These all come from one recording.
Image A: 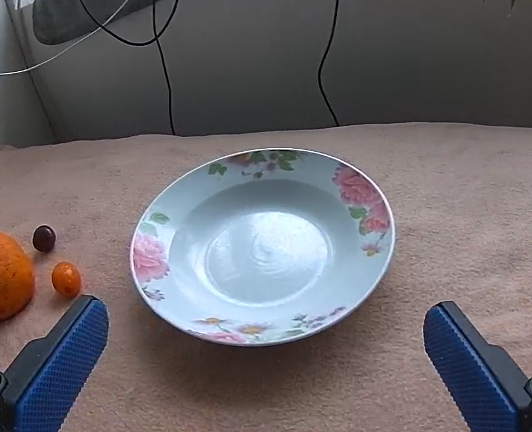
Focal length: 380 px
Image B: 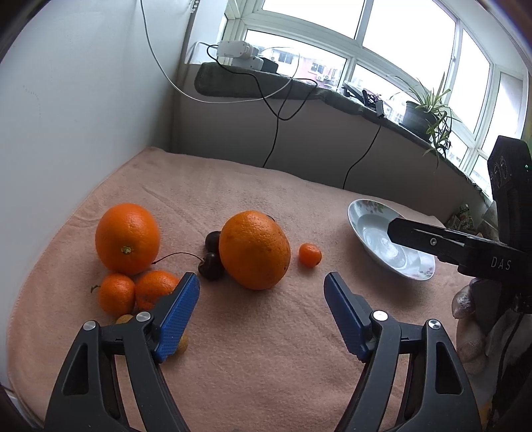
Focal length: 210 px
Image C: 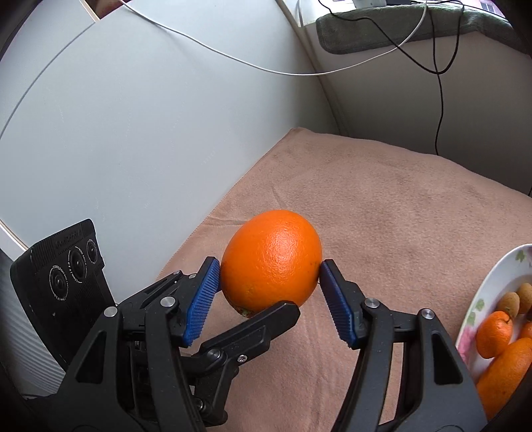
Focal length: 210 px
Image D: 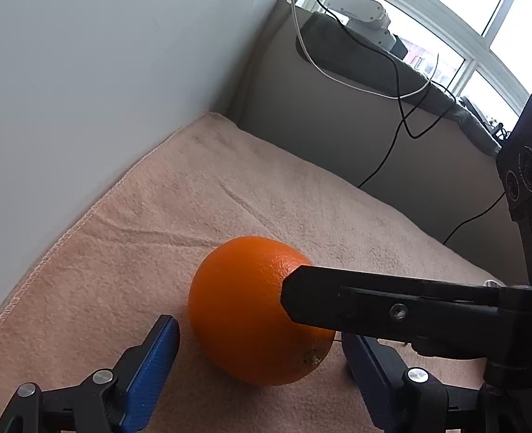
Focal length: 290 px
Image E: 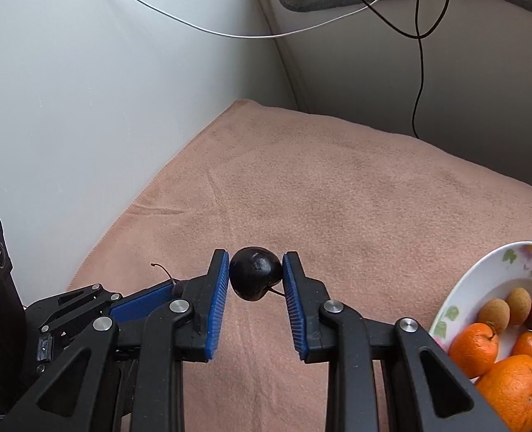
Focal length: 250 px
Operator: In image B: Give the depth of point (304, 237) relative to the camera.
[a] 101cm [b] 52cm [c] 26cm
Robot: [c] 26cm
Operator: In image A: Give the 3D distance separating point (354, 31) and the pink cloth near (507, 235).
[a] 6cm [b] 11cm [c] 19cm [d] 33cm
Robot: [d] 33cm
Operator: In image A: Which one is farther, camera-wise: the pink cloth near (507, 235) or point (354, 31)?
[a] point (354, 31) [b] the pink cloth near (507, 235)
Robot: [a] point (354, 31)
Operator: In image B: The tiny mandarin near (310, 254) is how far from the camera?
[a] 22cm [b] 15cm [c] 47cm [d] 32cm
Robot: [a] 22cm
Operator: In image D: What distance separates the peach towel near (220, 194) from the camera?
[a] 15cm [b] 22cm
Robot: [b] 22cm
